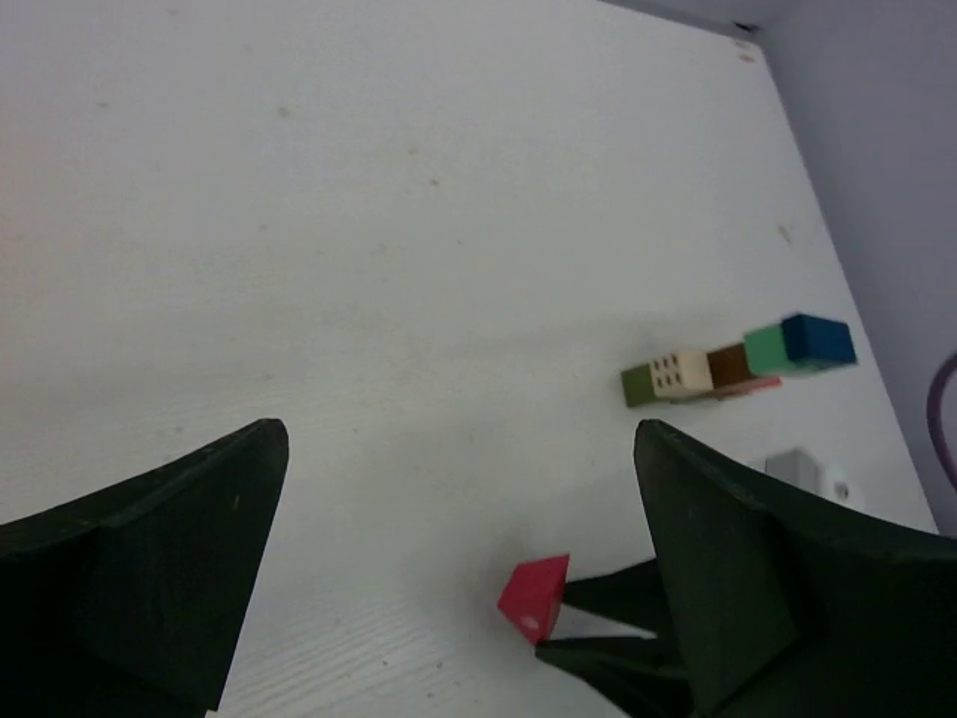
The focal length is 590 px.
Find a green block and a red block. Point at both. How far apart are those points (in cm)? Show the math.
Green block: at (636, 380), depth ≈ 44.8 cm
Red block: at (530, 602), depth ≈ 31.9 cm
Difference across the image ≈ 14.9 cm
Depth difference = 44.8 - 31.9 = 12.9 cm
Distance = sqrt(difference across the image^2 + depth difference^2) = sqrt(14.9^2 + 12.9^2) = 19.7 cm
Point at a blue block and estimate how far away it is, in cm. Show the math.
Position in the image: (818, 343)
Opposite edges: (814, 317), (823, 368)
Apparent size = sqrt((823 - 814)^2 + (368 - 317)^2) = 52 px
Physical size ≈ 3.5 cm
Distance from the camera = focal length * physical size / apparent size = 590 * 3.5 / 52 = 39.7 cm
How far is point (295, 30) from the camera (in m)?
0.391
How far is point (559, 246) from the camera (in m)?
0.466
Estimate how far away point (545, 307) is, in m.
0.442
